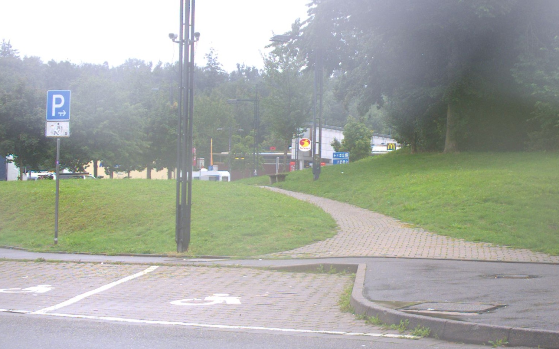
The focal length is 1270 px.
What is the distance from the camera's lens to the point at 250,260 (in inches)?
834

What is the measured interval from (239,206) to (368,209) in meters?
5.82

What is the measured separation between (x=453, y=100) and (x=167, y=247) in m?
24.5

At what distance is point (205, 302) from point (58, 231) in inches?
505

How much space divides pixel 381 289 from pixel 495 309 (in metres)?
2.48

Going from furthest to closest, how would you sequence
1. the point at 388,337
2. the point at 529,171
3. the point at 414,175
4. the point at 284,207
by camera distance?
the point at 414,175
the point at 529,171
the point at 284,207
the point at 388,337

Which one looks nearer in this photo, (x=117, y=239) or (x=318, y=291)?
(x=318, y=291)

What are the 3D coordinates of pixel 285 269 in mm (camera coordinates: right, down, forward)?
(95, 1464, 19630)

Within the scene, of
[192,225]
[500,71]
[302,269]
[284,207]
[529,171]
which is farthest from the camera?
[500,71]

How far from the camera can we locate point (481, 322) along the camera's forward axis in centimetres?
1209

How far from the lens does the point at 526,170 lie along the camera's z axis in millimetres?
34781

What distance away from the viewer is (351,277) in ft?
61.0

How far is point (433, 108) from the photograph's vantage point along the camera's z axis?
166 feet

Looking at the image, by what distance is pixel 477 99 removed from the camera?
46024 millimetres

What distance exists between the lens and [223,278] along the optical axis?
61.5 ft

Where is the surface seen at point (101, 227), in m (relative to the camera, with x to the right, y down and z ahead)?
(-3.87, 1.14, 27.64)

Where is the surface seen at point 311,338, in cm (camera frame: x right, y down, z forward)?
(31, 156, 1218)

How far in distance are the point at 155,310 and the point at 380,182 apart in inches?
973

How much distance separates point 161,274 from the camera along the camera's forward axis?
19.6m

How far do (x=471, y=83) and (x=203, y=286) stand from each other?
28939 mm

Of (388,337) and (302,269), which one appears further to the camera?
(302,269)

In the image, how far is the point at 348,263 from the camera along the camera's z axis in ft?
63.1
